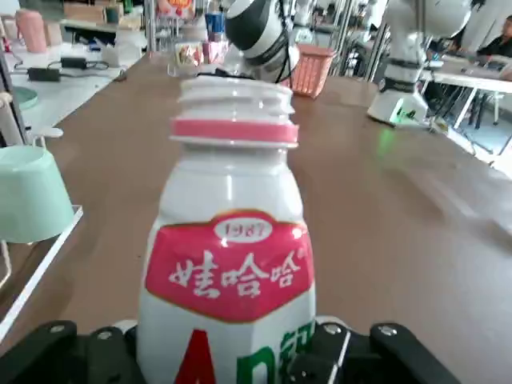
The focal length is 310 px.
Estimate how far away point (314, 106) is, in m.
1.169
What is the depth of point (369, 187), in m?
0.692
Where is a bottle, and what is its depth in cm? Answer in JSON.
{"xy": [227, 265], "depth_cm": 7.8}
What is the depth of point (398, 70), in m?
1.032
